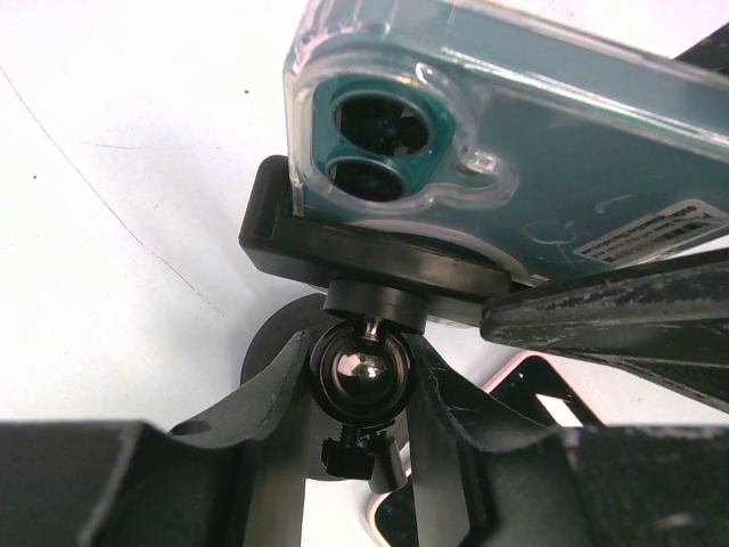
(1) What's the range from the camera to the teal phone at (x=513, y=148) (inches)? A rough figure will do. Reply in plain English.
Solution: Close to 3 inches.
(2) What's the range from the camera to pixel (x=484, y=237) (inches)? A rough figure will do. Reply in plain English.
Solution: Looks like 4 inches.
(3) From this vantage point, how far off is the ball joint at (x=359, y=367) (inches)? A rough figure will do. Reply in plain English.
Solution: Looks like 4 inches.
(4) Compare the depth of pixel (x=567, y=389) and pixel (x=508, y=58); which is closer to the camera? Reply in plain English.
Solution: Pixel (x=508, y=58) is nearer.
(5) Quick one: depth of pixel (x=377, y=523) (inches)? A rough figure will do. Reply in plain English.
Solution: Looks like 3 inches.
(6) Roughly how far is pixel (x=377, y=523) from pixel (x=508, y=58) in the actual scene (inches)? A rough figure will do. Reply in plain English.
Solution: 3 inches
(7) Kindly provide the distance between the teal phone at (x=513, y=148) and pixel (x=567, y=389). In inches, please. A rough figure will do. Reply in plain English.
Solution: ~10 inches
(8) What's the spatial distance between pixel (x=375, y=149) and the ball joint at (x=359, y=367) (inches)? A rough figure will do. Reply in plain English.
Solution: 2 inches or so.
